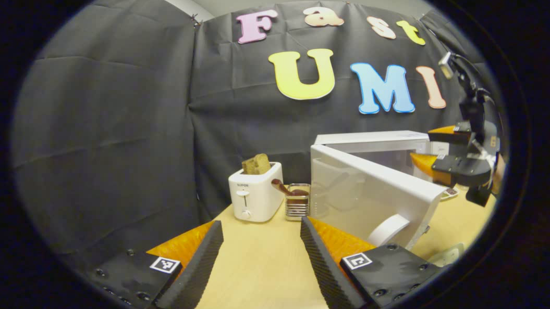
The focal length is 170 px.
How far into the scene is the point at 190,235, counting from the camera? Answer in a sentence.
It's about 10.3 centimetres away.
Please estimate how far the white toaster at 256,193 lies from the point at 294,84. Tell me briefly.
62.8 centimetres or so.
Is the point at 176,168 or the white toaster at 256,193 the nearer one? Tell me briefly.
Going with the white toaster at 256,193.
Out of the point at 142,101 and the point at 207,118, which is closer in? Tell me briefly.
Looks like the point at 142,101.
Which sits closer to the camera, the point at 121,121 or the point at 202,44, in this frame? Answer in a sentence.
The point at 121,121 is nearer.
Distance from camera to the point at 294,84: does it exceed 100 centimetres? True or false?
False.
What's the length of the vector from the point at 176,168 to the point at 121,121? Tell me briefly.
About 38.9 centimetres apart.
